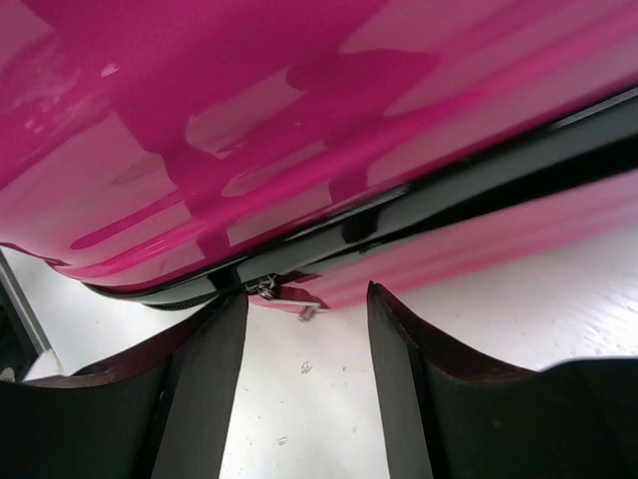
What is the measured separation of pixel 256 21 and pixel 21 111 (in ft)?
0.159

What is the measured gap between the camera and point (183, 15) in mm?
64

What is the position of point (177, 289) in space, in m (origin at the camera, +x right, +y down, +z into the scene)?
(-0.046, 0.015, 0.127)

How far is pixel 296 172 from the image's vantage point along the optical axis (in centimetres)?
9.4

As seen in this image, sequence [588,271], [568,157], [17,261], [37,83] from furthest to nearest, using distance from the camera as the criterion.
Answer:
[17,261] → [588,271] → [568,157] → [37,83]

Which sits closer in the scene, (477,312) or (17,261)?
(477,312)

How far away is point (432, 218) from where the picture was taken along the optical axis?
109mm

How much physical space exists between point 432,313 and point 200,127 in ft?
0.581

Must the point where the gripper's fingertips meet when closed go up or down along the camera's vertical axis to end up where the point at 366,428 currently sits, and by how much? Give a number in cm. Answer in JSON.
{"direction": "down", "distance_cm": 8.5}

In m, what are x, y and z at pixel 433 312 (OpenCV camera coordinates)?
(0.063, 0.039, 0.221)

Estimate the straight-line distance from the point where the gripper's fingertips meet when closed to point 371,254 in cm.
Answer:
2.9

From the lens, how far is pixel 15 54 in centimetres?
6.7

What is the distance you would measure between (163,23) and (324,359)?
0.212m

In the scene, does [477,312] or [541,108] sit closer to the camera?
[541,108]

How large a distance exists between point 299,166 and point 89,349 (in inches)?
14.17

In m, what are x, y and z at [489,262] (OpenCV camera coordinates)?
(0.087, 0.010, 0.202)

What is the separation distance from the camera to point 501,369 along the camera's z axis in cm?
7.0

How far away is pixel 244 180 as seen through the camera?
0.096m

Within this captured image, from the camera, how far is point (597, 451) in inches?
1.19

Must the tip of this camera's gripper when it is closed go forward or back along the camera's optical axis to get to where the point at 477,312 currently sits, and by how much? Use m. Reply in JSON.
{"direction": "forward", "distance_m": 0.061}

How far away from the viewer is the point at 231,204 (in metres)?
0.101

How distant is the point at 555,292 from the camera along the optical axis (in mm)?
195

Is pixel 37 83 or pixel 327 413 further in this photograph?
pixel 327 413

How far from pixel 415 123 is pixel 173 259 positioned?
77 mm

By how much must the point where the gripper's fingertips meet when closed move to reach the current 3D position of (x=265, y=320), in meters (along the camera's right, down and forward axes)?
(-0.033, 0.035, 0.125)

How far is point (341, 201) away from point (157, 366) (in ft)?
0.187

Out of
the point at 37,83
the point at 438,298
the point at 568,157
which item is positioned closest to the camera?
the point at 37,83
